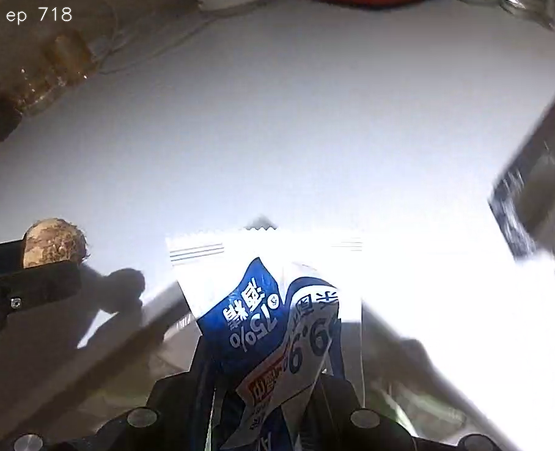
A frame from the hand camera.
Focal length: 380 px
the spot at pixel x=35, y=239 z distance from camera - 16 cm
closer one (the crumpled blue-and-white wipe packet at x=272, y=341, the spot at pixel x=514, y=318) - the crumpled blue-and-white wipe packet at x=272, y=341
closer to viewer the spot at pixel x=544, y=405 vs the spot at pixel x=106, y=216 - the spot at pixel x=544, y=405
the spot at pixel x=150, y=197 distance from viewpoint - 31 cm
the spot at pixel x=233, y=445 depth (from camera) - 9 cm
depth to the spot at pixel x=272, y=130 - 33 cm
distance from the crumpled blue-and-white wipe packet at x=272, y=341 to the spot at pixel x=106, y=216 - 25 cm
